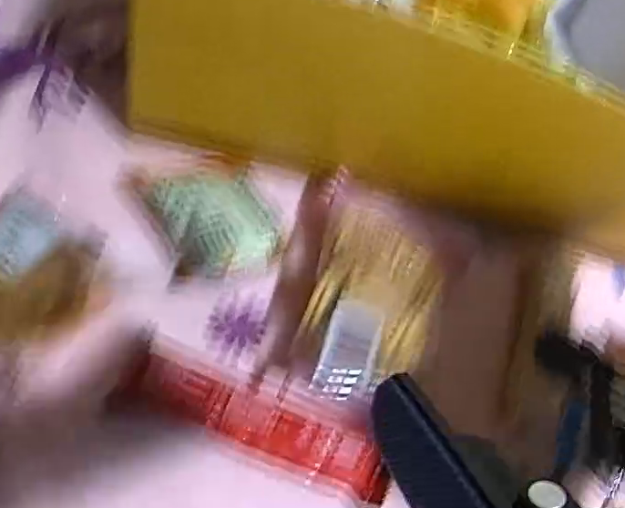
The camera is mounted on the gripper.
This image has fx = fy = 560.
From the lens, the surface at (534,151) is about 0.240m away.
The surface at (325,172) sits 0.272m from the camera.
Looking through the camera, the surface at (409,302) is about 0.241m away.
The picture puts the surface at (91,44) at a depth of 0.282m.
From the lens, the surface at (7,494) is about 0.183m away.
The Euclidean distance from the surface at (325,172) to the surface at (7,494) measures 0.204m.
distance from the surface at (479,115) to the surface at (409,302) is roughly 0.083m
